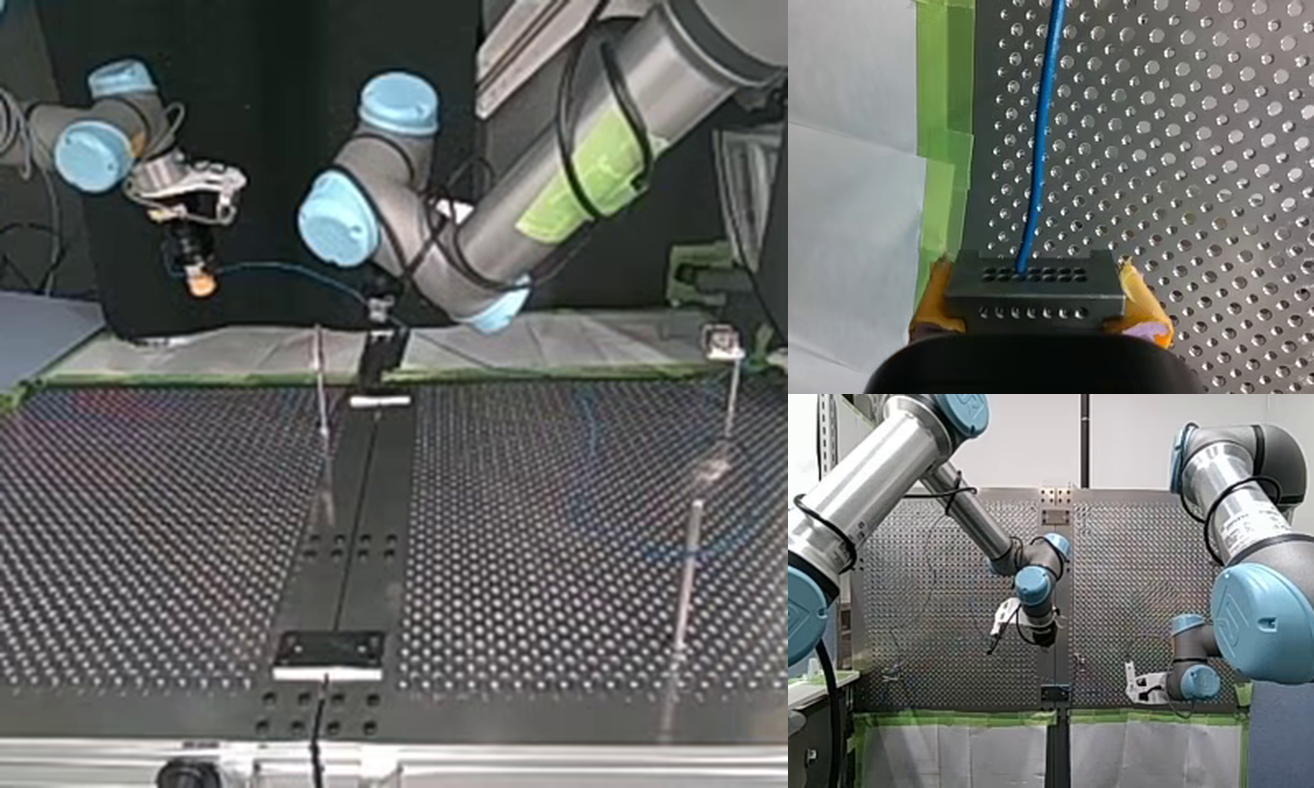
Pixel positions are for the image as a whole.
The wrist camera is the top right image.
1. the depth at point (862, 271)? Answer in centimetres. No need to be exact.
Roughly 47 cm.
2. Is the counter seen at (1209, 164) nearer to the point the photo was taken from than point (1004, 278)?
no
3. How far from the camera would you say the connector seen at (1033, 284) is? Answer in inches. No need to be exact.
Somewhere near 4 in.
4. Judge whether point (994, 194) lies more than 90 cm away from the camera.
no
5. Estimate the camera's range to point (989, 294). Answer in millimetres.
Looks like 110 mm.
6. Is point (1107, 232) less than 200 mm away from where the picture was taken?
no
